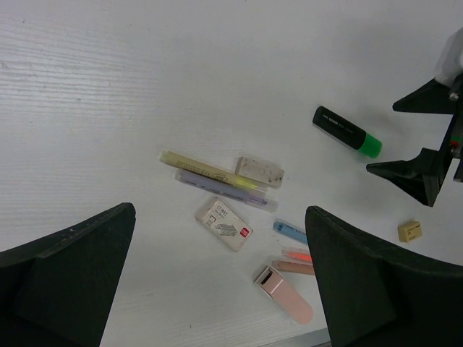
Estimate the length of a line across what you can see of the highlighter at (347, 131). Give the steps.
Physical size: about 2.5 cm
Endpoints: (342, 141), (352, 123)
Size in the image = sqrt((352 - 342)^2 + (141 - 123)^2) = 21 px
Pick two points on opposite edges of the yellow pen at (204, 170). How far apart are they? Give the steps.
Physical size: about 11.2 cm
Endpoints: (161, 155), (261, 190)
Size in the image = sqrt((261 - 161)^2 + (190 - 155)^2) = 106 px
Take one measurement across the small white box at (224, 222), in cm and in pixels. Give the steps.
Physical size: about 2.8 cm
Endpoints: (215, 233), (234, 213)
Size in the image = sqrt((234 - 215)^2 + (233 - 213)^2) = 28 px
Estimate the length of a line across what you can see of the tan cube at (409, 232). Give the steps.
Physical size: about 2.5 cm
Endpoints: (407, 222), (411, 239)
Size in the image = sqrt((411 - 407)^2 + (239 - 222)^2) = 17 px
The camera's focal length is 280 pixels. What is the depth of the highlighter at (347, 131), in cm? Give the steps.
Depth = focal length * physical size / size in the image = 280 * 2.5 / 21 = 33.3 cm
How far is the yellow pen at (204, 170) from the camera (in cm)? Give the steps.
Depth = focal length * physical size / size in the image = 280 * 11.2 / 106 = 29.6 cm
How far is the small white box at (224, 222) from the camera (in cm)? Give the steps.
Depth = focal length * physical size / size in the image = 280 * 2.8 / 28 = 28.0 cm
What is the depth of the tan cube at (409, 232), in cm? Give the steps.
Depth = focal length * physical size / size in the image = 280 * 2.5 / 17 = 41.2 cm
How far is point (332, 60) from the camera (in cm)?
35.3
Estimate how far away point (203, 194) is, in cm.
29.3
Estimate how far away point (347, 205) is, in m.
0.367
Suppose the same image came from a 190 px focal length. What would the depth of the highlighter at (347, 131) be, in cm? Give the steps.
Depth = focal length * physical size / size in the image = 190 * 2.5 / 21 = 22.6 cm
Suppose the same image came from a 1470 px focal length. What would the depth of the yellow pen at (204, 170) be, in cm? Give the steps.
Depth = focal length * physical size / size in the image = 1470 * 11.2 / 106 = 155.3 cm
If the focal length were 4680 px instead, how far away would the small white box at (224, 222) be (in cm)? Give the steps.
Depth = focal length * physical size / size in the image = 4680 * 2.8 / 28 = 468.0 cm
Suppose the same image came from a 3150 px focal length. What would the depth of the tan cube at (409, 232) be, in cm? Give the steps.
Depth = focal length * physical size / size in the image = 3150 * 2.5 / 17 = 463.2 cm
